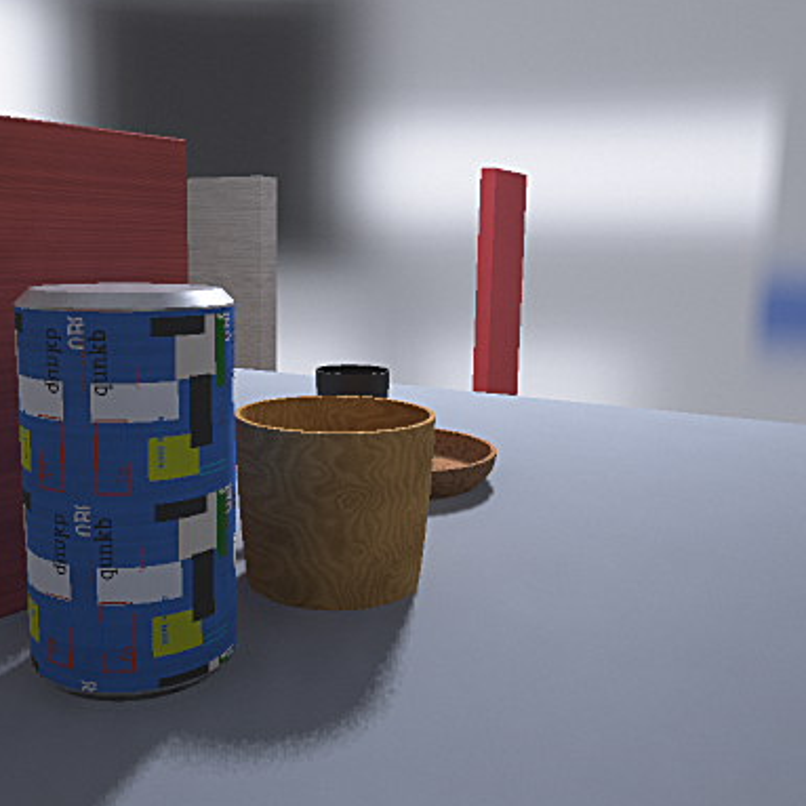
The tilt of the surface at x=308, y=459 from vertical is 2 degrees.
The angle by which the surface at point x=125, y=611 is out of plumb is 0 degrees.
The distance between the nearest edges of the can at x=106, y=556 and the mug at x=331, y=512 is 1.0 inches.
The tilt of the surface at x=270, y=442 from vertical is 1 degree.
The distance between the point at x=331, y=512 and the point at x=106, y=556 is 3.7 inches.
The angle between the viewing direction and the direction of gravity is 80 degrees.
